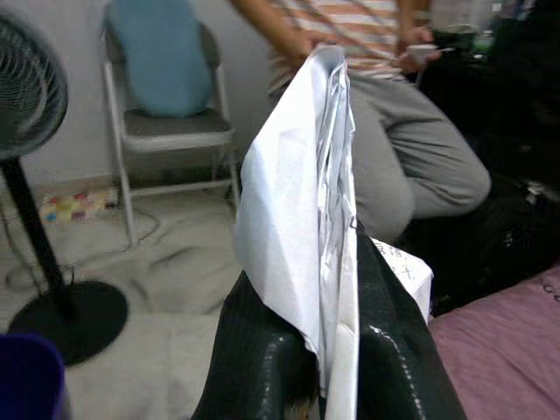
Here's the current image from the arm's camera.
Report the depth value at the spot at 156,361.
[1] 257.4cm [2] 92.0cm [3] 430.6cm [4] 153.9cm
2
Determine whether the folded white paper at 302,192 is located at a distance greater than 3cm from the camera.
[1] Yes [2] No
1
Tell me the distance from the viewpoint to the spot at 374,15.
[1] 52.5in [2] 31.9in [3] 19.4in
2
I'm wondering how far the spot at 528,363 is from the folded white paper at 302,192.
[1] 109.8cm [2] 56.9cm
2
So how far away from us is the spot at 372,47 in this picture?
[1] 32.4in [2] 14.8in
1
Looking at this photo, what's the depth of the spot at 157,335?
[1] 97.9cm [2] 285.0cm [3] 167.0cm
1
